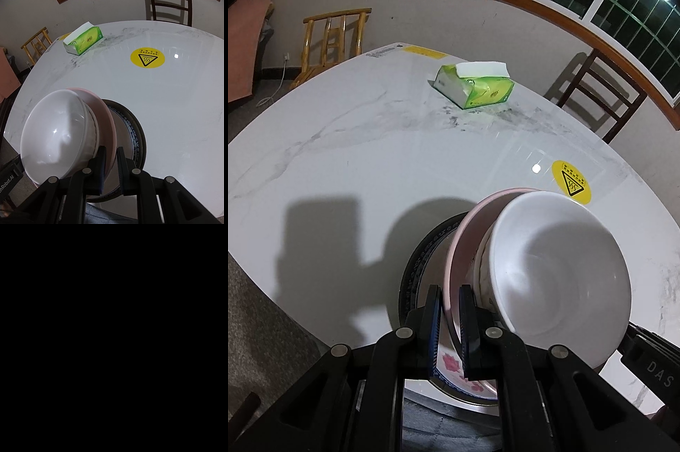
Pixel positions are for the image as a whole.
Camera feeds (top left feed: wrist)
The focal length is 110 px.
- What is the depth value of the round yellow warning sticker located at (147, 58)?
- The round yellow warning sticker located at (147, 58) has a depth from the camera of 27.1 centimetres.
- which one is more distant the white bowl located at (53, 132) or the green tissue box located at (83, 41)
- Comparing how far the white bowl located at (53, 132) and the green tissue box located at (83, 41) are from the camera, the farther is the green tissue box.
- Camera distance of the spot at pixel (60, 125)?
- The spot at pixel (60, 125) is at a depth of 15.5 centimetres.
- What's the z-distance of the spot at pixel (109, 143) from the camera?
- Relative to the camera, the spot at pixel (109, 143) sits at a depth of 11.5 centimetres.
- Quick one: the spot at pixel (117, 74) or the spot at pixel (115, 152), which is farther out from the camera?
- For the spot at pixel (115, 152) versus the spot at pixel (117, 74), the deeper object is the spot at pixel (117, 74).
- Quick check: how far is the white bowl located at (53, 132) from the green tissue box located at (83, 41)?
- The white bowl located at (53, 132) and the green tissue box located at (83, 41) sit about 33.3 centimetres from each other.
